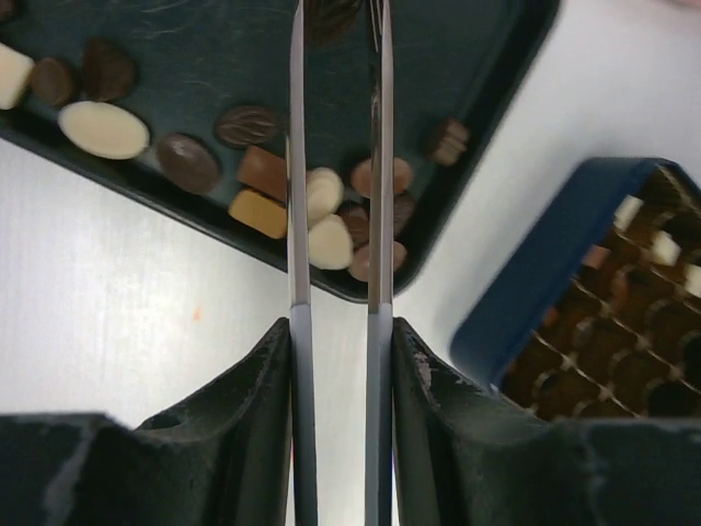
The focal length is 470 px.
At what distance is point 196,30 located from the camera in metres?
0.252

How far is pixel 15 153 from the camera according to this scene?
0.800 feet

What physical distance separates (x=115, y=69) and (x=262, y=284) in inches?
5.45

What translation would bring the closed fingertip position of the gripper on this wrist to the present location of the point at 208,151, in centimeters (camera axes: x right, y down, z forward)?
(-7.3, -7.8, 10.2)

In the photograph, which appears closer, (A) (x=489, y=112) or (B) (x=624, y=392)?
(A) (x=489, y=112)

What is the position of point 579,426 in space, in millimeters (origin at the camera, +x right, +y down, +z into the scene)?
(16, 12, 34)

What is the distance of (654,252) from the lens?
0.319m

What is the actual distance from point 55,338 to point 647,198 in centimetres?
37.8

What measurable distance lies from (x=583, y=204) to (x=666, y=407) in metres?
0.175

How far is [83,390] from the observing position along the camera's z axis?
0.279m

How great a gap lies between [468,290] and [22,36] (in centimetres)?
29.5

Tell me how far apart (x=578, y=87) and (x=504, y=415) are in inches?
12.37

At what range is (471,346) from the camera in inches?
12.34

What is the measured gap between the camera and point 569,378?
1.067 ft

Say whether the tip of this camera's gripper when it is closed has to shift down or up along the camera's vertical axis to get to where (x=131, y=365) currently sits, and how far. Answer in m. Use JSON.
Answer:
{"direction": "down", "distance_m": 0.042}

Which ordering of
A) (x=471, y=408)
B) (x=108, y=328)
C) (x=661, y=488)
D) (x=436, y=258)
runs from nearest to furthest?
(x=661, y=488) < (x=471, y=408) < (x=108, y=328) < (x=436, y=258)

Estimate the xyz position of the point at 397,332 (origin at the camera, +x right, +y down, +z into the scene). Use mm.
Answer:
(12, 18, 124)

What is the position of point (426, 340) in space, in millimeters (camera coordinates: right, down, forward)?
(53, 54, 331)

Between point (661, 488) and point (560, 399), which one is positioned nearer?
point (661, 488)

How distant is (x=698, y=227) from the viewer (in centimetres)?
31.2

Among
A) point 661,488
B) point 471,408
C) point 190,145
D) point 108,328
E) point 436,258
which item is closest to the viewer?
point 661,488

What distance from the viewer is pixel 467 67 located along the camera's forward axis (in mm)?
296

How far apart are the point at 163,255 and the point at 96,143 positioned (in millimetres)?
70

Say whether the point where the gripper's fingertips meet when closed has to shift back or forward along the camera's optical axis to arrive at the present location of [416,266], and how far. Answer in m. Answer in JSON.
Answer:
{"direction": "forward", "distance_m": 0.142}

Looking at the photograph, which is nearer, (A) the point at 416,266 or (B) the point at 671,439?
(B) the point at 671,439

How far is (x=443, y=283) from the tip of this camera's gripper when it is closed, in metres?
0.188

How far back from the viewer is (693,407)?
35.0 cm
